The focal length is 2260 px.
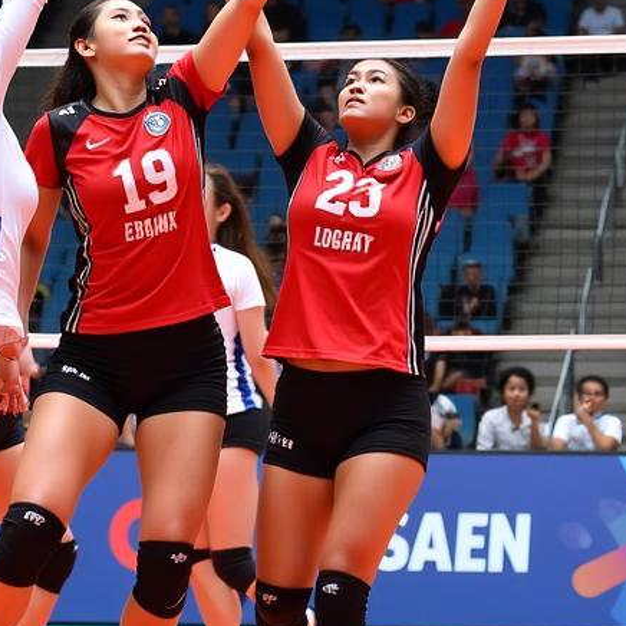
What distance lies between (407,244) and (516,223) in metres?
10.2

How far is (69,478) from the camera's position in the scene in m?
6.06

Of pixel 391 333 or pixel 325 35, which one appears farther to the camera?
pixel 325 35

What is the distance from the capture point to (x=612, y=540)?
1285 cm

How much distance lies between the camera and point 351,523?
6.05m

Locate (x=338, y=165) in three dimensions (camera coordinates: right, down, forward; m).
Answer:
(0.07, -0.42, 6.39)

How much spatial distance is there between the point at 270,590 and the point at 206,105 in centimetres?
137

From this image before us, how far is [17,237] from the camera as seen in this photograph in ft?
20.0

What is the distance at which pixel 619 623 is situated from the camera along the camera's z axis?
12.9m

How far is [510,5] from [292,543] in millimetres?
13907

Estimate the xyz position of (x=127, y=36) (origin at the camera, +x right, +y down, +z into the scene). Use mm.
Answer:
(-518, -771, 6258)

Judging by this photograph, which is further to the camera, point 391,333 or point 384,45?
point 384,45

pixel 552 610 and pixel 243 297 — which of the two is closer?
pixel 243 297

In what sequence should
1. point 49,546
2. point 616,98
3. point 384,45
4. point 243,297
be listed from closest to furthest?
point 49,546, point 243,297, point 384,45, point 616,98

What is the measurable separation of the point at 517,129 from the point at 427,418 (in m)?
11.3

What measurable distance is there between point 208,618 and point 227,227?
1.58 metres

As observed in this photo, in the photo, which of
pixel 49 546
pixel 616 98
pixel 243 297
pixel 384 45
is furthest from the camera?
pixel 616 98

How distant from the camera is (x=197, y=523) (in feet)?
20.0

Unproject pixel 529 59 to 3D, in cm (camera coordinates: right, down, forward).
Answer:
(178, -208, 1860)

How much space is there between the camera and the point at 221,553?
360 inches

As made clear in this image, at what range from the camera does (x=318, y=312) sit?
622cm

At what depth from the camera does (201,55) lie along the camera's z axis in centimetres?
627

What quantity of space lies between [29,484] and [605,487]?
7.26 metres
